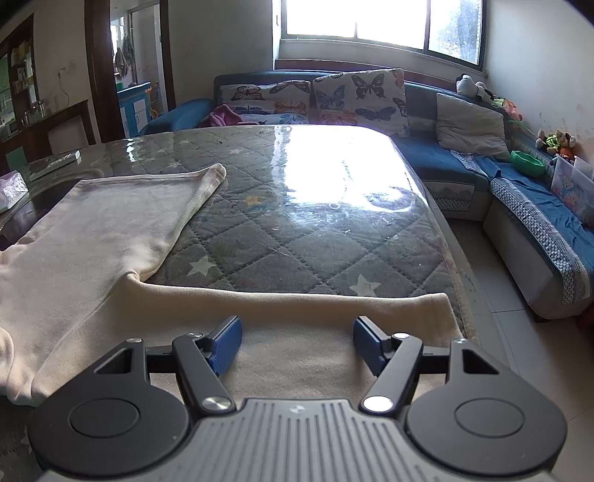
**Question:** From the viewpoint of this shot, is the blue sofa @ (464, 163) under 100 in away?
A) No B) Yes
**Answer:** B

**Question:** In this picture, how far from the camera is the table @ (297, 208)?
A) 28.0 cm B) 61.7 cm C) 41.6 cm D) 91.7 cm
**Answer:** A

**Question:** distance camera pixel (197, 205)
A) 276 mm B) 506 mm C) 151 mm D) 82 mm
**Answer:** A

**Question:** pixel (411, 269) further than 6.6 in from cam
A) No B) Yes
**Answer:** B

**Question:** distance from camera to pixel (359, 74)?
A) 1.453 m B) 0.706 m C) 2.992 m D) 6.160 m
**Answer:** A

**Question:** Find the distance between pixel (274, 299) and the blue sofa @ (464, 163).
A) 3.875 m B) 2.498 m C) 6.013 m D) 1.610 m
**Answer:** D

